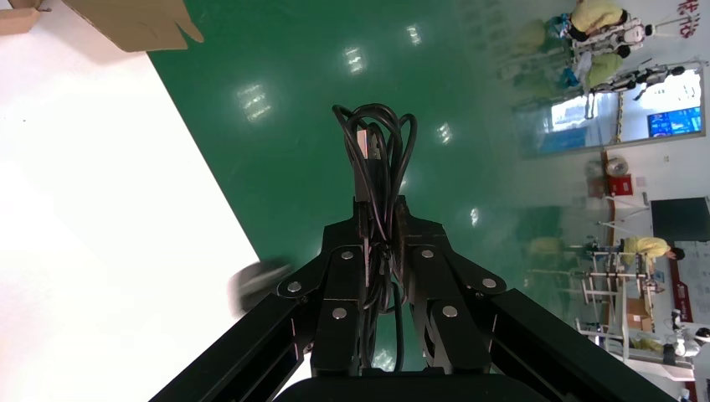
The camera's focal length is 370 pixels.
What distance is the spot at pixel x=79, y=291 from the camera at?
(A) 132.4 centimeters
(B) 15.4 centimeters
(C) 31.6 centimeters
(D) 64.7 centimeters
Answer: C
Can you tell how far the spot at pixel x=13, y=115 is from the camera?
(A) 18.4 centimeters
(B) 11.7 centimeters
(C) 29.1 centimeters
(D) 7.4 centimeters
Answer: C
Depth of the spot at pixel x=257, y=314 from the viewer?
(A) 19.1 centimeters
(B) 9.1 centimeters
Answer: B
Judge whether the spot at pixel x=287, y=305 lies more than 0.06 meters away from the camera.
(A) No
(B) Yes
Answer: B
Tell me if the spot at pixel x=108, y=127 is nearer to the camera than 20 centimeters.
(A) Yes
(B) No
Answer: B
